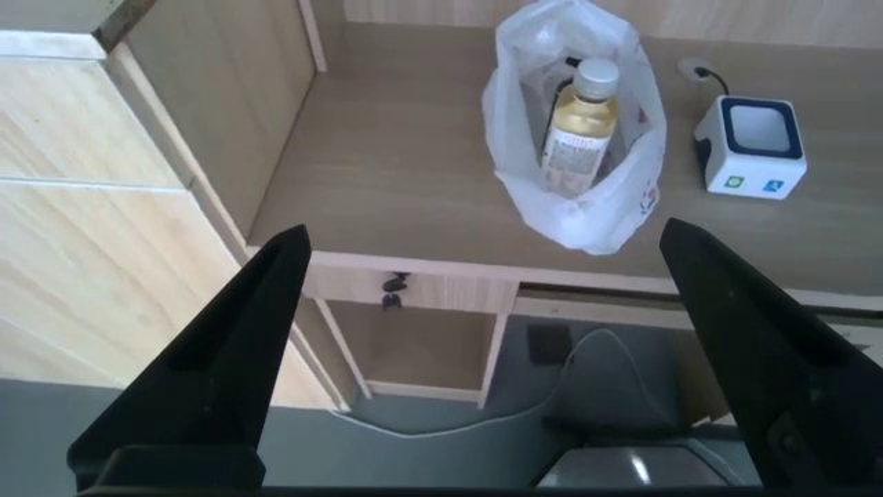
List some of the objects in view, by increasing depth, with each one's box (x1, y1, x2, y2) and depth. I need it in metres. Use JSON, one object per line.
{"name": "wooden drawer cabinet", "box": [0, 0, 355, 410], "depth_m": 0.375}
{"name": "plastic bottle", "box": [541, 58, 619, 197], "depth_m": 0.432}
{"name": "white cube device", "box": [694, 95, 807, 200], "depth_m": 0.528}
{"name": "wooden drawer cabinet", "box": [304, 265, 517, 313], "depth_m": 0.590}
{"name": "white plastic bag", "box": [483, 0, 666, 255], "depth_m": 0.607}

